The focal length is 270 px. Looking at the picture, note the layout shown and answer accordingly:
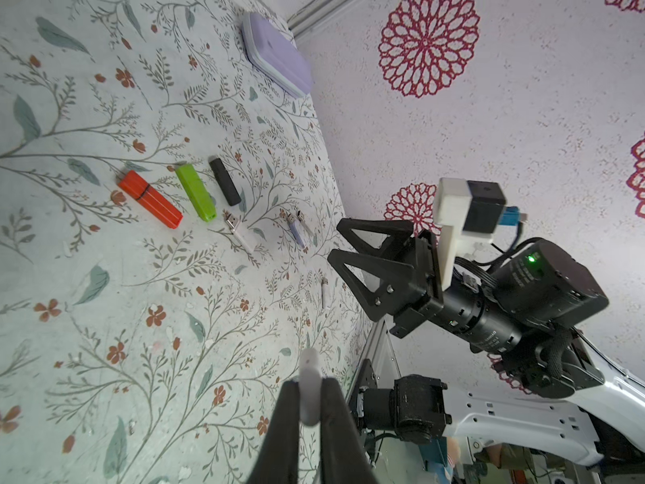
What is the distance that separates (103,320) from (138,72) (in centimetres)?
20.6

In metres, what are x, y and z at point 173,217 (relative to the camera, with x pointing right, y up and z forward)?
(-0.134, 0.021, 0.240)

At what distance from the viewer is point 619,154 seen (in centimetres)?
55.4

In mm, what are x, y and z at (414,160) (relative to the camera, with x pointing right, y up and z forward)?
(231, 193, 689)

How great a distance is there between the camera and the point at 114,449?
0.172 metres

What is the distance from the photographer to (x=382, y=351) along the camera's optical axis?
0.725 meters

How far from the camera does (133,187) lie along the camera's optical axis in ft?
0.694

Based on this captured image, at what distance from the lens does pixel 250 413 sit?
11.15 inches

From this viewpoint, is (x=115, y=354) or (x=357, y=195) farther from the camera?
(x=357, y=195)

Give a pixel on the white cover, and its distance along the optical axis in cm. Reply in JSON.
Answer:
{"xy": [309, 369], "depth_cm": 9.1}

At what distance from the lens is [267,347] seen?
0.331m

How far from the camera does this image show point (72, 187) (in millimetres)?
181

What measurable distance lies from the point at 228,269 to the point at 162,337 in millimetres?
98

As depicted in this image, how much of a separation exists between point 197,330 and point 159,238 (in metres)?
0.085

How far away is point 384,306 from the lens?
25.9 centimetres

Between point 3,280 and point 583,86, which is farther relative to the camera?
point 583,86

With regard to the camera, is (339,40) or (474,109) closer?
(474,109)

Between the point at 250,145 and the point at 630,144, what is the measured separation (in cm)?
72.8
